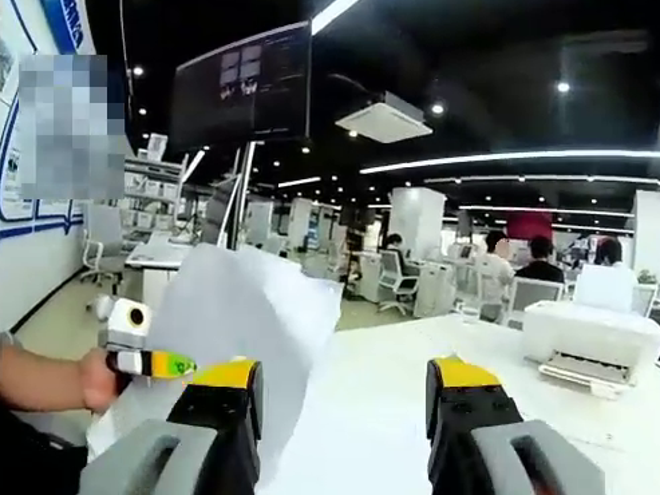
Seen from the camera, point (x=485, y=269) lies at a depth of 2.31 m.
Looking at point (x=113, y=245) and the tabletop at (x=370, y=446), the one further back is point (x=113, y=245).
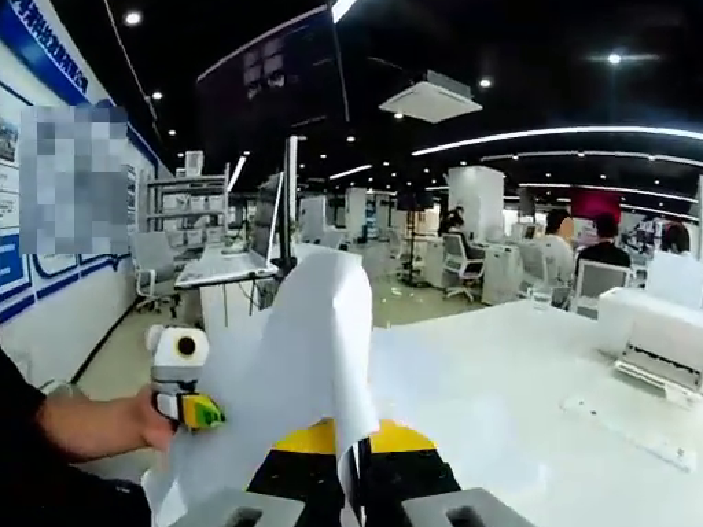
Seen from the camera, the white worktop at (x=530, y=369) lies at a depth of 0.46 m.
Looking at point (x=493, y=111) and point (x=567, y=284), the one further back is point (x=493, y=111).
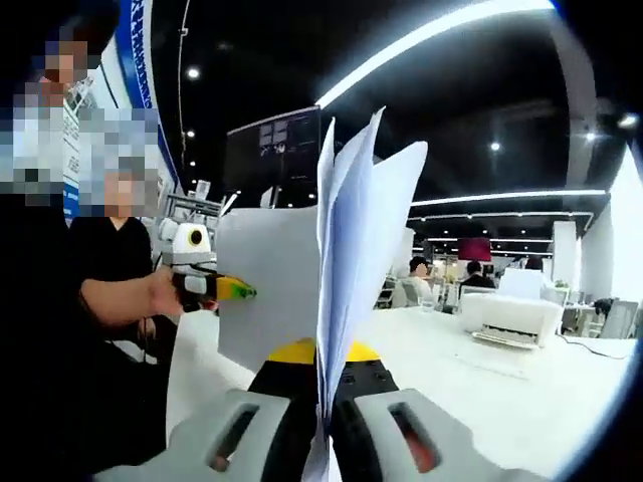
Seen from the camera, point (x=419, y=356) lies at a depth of 0.41 m.
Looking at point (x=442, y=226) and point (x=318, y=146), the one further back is point (x=442, y=226).
